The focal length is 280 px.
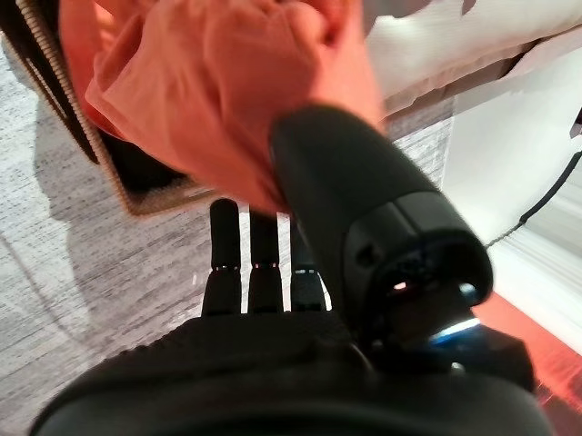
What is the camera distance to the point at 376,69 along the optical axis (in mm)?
387

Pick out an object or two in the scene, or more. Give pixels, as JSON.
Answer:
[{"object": "orange cloth", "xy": [209, 82]}]

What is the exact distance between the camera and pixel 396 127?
1135mm
